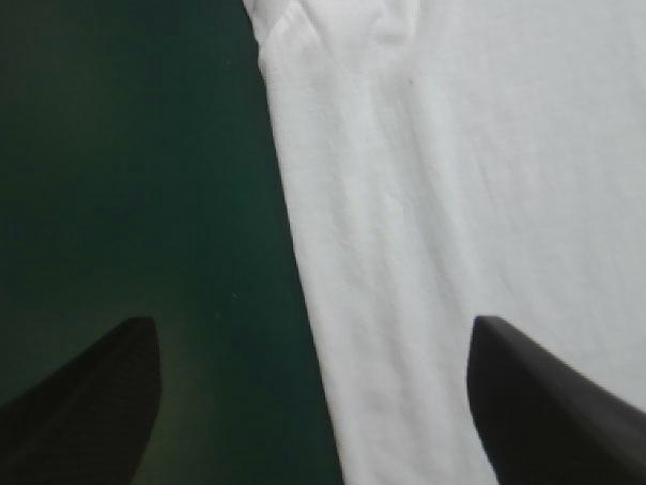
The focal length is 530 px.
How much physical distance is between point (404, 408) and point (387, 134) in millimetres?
141

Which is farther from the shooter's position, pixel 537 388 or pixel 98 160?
pixel 98 160

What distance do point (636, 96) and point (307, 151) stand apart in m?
0.175

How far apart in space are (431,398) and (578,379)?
175mm

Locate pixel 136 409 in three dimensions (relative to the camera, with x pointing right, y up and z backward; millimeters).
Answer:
(-37, -33, -107)

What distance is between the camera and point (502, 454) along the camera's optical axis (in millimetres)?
105

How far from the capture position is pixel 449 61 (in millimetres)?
290

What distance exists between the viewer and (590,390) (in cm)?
8.8

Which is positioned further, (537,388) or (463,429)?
(463,429)

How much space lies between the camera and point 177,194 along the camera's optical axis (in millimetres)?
289

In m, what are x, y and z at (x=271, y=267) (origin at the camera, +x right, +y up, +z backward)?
(-0.028, -0.013, -0.283)

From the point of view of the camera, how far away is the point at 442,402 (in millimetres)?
259

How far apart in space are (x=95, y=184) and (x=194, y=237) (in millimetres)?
64

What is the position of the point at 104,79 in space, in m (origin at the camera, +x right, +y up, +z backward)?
(-0.125, 0.093, -0.298)

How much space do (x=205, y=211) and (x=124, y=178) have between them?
5.0 cm

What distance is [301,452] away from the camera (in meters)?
0.273

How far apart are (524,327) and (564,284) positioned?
29mm

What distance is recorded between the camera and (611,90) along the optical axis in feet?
0.924

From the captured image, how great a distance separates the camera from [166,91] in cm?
29.5

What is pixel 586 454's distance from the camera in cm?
7.5

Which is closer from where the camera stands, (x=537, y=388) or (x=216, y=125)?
(x=537, y=388)
